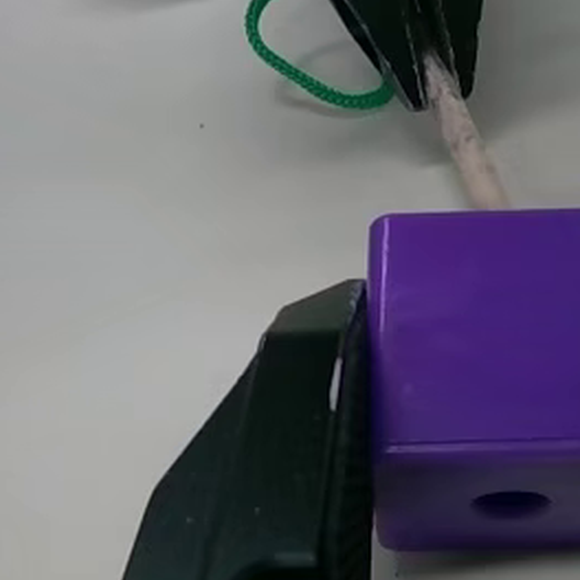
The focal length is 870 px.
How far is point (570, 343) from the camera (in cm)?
8.4
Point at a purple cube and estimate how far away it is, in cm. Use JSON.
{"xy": [517, 367], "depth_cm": 8.3}
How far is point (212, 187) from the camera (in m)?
0.136
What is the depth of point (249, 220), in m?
0.130
